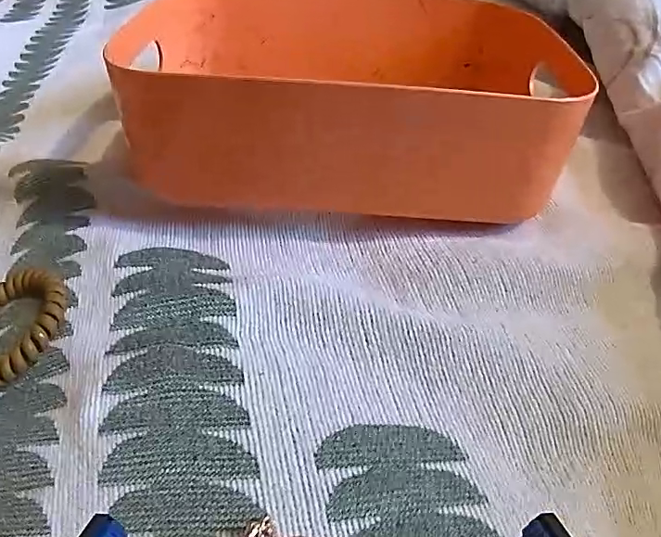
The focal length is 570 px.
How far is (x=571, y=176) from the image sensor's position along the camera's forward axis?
275 millimetres

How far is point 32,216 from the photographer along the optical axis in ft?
0.86

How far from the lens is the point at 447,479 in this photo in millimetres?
160

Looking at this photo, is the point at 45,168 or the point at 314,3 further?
the point at 314,3

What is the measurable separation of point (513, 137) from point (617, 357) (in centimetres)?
9.1

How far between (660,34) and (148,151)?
0.29 metres

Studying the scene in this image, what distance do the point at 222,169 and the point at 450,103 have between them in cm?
9.0

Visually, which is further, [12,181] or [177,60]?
[177,60]

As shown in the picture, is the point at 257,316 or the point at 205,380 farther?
the point at 257,316

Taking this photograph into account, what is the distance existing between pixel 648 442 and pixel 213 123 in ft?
0.63

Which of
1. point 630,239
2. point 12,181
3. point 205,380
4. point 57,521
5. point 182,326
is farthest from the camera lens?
point 12,181

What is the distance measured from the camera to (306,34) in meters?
0.32

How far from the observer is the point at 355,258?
24.1 centimetres

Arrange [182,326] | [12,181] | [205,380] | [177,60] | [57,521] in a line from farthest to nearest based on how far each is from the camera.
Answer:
[177,60] > [12,181] > [182,326] > [205,380] > [57,521]

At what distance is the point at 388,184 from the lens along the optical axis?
0.740ft

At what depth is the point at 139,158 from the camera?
23.1 centimetres

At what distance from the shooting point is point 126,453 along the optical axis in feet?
0.52

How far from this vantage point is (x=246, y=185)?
228mm

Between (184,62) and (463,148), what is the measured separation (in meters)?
0.18

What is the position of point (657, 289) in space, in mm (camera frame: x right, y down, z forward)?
(141, 4, 220)

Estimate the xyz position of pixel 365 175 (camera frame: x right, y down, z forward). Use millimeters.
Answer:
(14, -36, 222)

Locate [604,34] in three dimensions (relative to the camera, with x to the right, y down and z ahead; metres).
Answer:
(0.170, -0.154, 0.314)

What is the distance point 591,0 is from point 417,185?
8.95 inches
